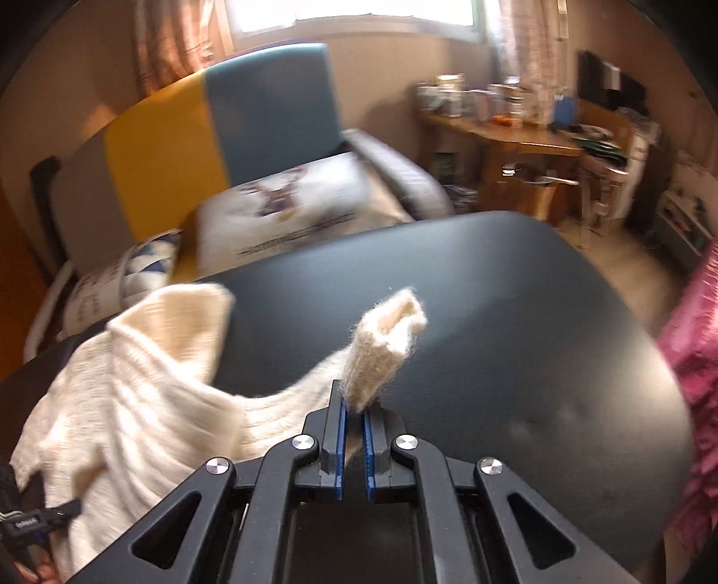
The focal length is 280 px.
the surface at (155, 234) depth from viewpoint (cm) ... 69.7
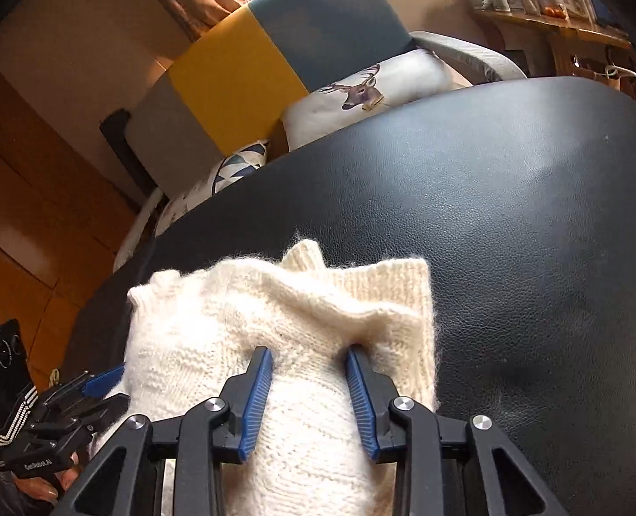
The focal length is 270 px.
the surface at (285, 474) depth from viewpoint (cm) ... 6.8
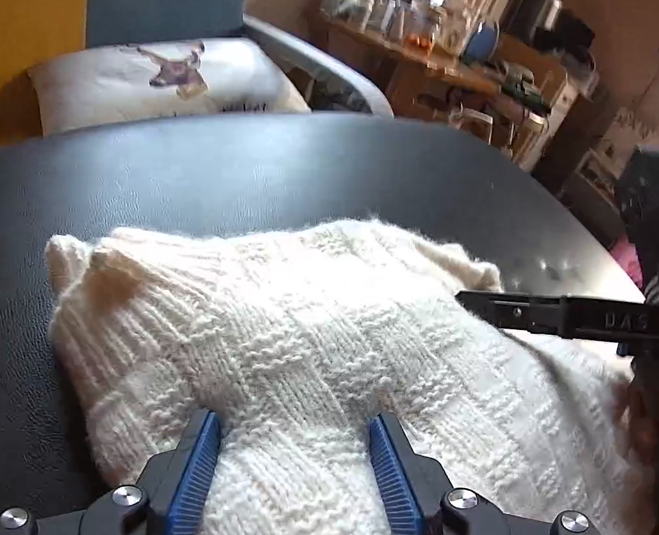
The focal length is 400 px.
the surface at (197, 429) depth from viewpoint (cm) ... 9.1
